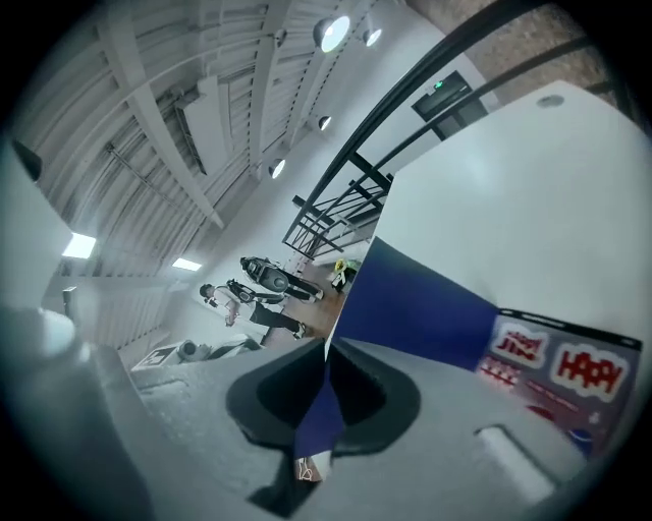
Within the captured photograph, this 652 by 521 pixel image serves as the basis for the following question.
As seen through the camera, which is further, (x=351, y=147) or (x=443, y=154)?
(x=351, y=147)

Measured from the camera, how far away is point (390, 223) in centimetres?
37.0

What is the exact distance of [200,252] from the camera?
11.385 ft

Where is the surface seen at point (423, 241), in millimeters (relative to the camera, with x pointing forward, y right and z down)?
(244, 164, -36)

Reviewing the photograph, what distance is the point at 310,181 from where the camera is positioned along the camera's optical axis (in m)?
4.841

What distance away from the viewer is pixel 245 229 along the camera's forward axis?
13.364ft

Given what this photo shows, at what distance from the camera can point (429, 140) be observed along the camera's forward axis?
11.946 feet

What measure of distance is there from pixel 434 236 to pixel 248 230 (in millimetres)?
4681

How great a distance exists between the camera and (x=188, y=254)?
315.8 centimetres

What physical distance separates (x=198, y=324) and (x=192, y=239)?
2.278m

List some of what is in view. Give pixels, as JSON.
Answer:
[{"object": "blue cover", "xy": [429, 304]}]

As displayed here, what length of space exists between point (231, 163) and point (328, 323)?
3.853 m

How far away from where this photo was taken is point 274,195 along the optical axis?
173.74 inches

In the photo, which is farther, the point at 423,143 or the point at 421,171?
the point at 423,143

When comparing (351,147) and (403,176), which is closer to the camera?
(403,176)

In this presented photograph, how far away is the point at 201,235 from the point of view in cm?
333.5

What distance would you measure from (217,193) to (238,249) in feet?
5.218

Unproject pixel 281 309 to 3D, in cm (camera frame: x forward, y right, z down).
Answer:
(402.5, -126.7, 129.4)
